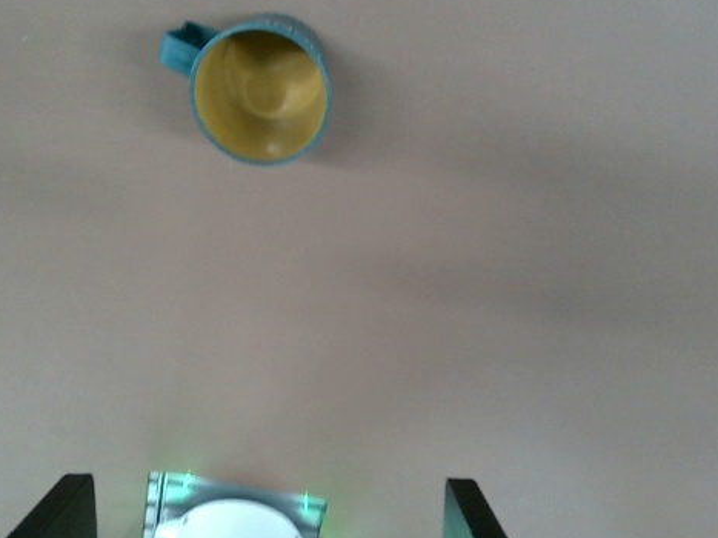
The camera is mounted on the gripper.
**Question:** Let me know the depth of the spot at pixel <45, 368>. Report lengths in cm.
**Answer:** 54.9

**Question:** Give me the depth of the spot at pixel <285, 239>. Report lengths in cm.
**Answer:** 49.6

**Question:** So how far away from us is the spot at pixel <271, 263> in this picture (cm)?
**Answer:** 50.6

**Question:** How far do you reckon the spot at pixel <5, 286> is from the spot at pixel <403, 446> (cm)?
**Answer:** 41.0

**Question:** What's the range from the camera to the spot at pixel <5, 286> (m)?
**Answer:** 0.505

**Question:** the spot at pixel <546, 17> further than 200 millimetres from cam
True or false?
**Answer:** True

